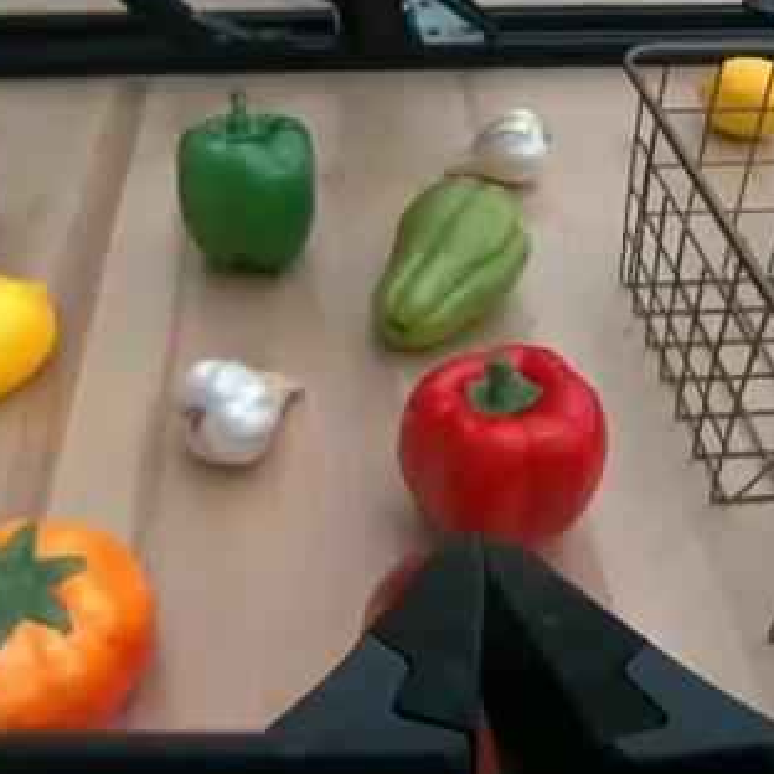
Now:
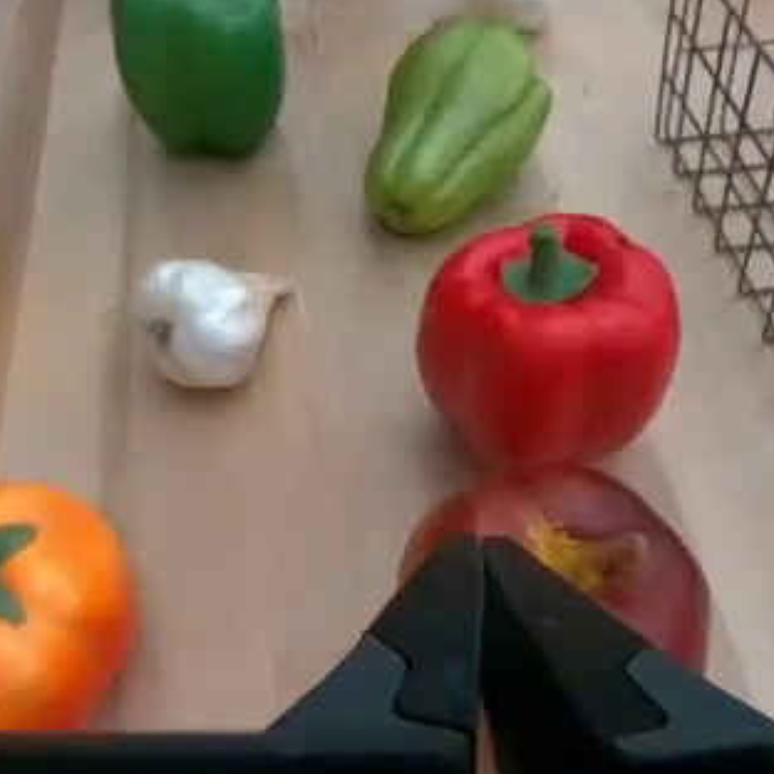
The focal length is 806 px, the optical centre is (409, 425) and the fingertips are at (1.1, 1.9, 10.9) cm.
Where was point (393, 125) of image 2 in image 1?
[397, 260]
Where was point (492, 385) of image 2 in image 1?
[453, 478]
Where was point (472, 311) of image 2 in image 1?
[440, 417]
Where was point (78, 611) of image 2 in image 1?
[112, 627]
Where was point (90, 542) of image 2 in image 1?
[126, 574]
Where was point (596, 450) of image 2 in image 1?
[535, 537]
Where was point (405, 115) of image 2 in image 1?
[408, 254]
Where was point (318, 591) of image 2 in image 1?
[303, 634]
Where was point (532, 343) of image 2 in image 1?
[484, 447]
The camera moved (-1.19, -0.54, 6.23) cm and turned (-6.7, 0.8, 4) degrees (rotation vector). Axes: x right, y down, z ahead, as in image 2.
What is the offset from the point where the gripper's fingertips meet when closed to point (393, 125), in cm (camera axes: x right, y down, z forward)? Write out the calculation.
In image 1: (397, 260)
Lens distortion: small
With the camera's turn undone = (397, 260) rotated by (6.7, -0.8, -4) degrees = (370, 161)
Shift in y = 161 - 125 = 36 px
Pixels from centre = 161 - 425 = -264 px
Depth = (focal length * move down - pixels from centre * move ahead) / shift = (806 * (-0.54) - (-264) * 6.23) / 36 = (-435.24 - (-1644.72)) / 36 = 1209.48 / 36 = 33.6 cm
Right of the camera = (x - centre x) * depth / focal length = (393 - 409) * 33.6 / 806 = -0.7 cm
Down from the camera = (y - centre y) * depth / focal length = (125 - 425) * 33.6 / 806 = -12.5 cm
Offset = (right, down, depth) - fingertips = (-0.7, -12.5, 33.6) - (1.1, 1.9, 10.9) = (-1.8, -14.4, 22.7) cm
Between the fingers? no
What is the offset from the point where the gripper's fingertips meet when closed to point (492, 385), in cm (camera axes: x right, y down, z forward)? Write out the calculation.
In image 1: (453, 478)
Lens distortion: small
With the camera's turn undone = (453, 478) rotated by (6.7, -0.8, -4) degrees = (442, 381)
Shift in x = 442 - 492 = -50 px
Pixels from centre = 442 - 409 = 33 px
Depth = (focal length * move right - pixels from centre * move ahead) / shift = (806 * (-1.19) - 33 * 6.23) / (-50) = (-959.14 - 205.59) / (-50) = -1164.73 / (-50) = 23.3 cm
Right of the camera = (x - centre x) * depth / focal length = (492 - 409) * 23.3 / 806 = 2.4 cm
Down from the camera = (y - centre y) * depth / focal length = (385 - 425) * 23.3 / 806 = -1.2 cm
Offset = (right, down, depth) - fingertips = (2.4, -1.2, 23.3) - (1.1, 1.9, 10.9) = (1.3, -3.1, 12.4) cm
Between the fingers? no
